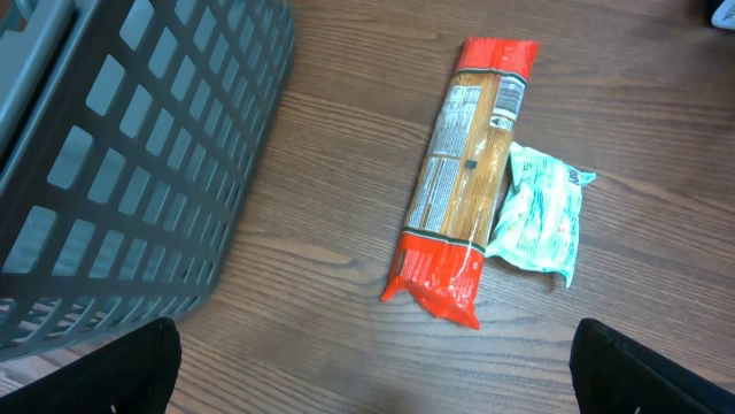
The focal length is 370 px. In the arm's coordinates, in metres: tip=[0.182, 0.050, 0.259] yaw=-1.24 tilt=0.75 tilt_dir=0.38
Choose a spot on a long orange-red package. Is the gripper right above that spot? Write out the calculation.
Long orange-red package: at (440, 253)
Spot straight below the gripper: (379, 327)
Gap right in the picture ≈ 0.053 m
Gap up in the picture ≈ 0.063 m
Picture right, in the arm's axes = (cos(yaw), sin(yaw)) = (cos(-1.24), sin(-1.24)) = (0.325, -0.946)
Picture up, in the arm's axes = (-sin(yaw), cos(yaw)) = (0.946, 0.325)
Move = gap right · picture right + gap up · picture up = 0.053 · (0.325, -0.946) + 0.063 · (0.946, 0.325) = (0.077, -0.030) m
New position = tip + move = (0.182, 0.050) + (0.077, -0.030) = (0.259, 0.020) m
Length of the move = √(0.077² + (-0.030)²) = 0.083 m
Lined up (within 0.02 m)? 0.083 ≥ 0.02, so no
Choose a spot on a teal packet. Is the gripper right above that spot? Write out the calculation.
Teal packet: at (534, 240)
Spot straight below the gripper: (379, 327)
Gap right in the picture ≈ 0.139 m
Gap up in the picture ≈ 0.076 m
Picture right, in the arm's axes = (cos(yaw), sin(yaw)) = (cos(-1.24), sin(-1.24)) = (0.325, -0.946)
Picture up, in the arm's axes = (-sin(yaw), cos(yaw)) = (0.946, 0.325)
Move = gap right · picture right + gap up · picture up = 0.139 · (0.325, -0.946) + 0.076 · (0.946, 0.325) = (0.117, -0.107) m
New position = tip + move = (0.182, 0.050) + (0.117, -0.107) = (0.299, -0.057) m
Length of the move = √(0.117² + (-0.107)²) = 0.159 m
Lined up (within 0.02 m)? 0.159 ≥ 0.02, so no
